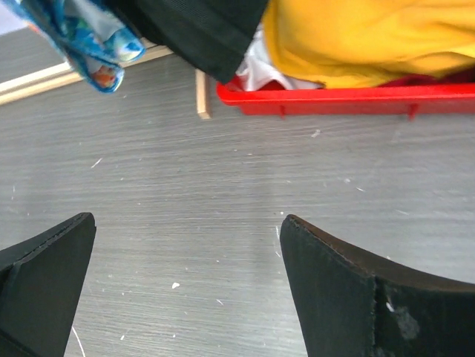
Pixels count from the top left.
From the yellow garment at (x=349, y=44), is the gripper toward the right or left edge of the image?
Left.
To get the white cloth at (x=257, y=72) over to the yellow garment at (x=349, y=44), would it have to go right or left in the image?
Right.
